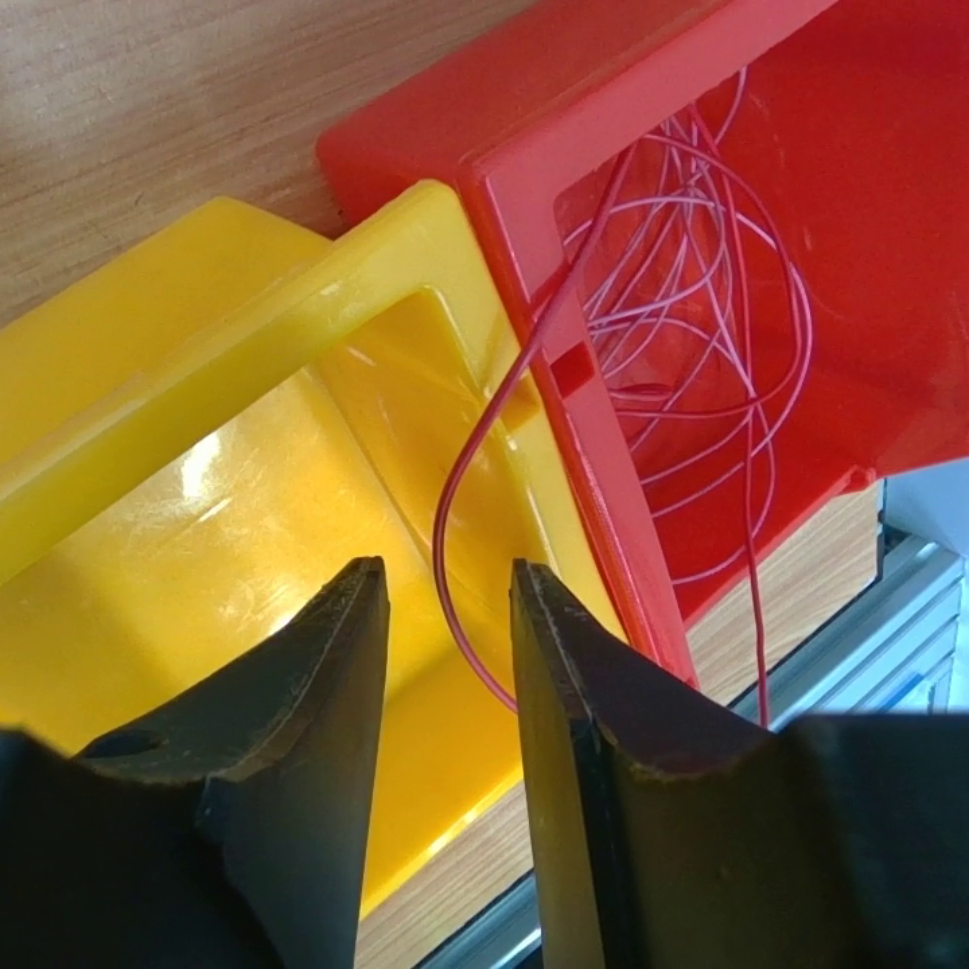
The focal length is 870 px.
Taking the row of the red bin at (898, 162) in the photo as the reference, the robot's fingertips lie below it.
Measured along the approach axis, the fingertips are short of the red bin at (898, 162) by 9 centimetres.
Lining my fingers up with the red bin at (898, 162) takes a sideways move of 10 centimetres to the right.
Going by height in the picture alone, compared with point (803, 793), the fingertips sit higher.
